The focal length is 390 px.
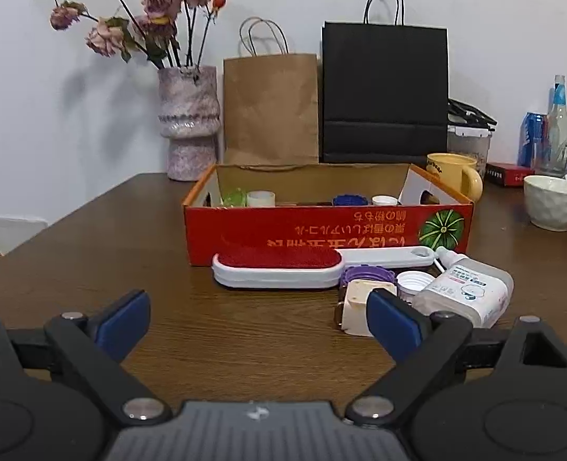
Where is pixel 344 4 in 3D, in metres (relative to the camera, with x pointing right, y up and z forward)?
(0.142, 0.492, 0.753)

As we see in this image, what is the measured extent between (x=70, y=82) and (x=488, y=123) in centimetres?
101.4

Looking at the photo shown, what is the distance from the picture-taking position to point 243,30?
0.790 metres

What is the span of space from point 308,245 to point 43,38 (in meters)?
0.935

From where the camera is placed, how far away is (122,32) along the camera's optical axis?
0.645 m

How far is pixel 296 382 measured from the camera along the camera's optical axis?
26.5cm

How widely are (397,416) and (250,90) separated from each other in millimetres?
806

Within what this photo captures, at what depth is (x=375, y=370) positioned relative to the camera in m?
0.274

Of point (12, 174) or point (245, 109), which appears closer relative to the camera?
point (245, 109)

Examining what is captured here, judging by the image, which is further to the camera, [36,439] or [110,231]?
[110,231]

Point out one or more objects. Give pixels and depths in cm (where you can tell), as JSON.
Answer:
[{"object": "red lint brush", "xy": [278, 268], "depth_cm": 37.8}, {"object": "red cardboard box", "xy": [314, 236], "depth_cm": 42.2}, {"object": "cream block", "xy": [359, 310]}, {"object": "brown table", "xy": [136, 268], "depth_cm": 43.0}, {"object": "toppled white bottle", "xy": [467, 294], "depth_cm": 29.0}]

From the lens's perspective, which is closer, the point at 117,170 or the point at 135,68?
the point at 135,68

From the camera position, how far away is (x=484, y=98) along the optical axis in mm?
802

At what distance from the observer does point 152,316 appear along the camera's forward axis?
1.109 feet

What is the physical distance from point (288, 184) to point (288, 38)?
1.245 ft

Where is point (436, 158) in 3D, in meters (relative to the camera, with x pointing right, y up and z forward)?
(0.279, 0.126, 0.664)

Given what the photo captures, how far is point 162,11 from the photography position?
600mm

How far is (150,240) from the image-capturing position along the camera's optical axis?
1.655ft
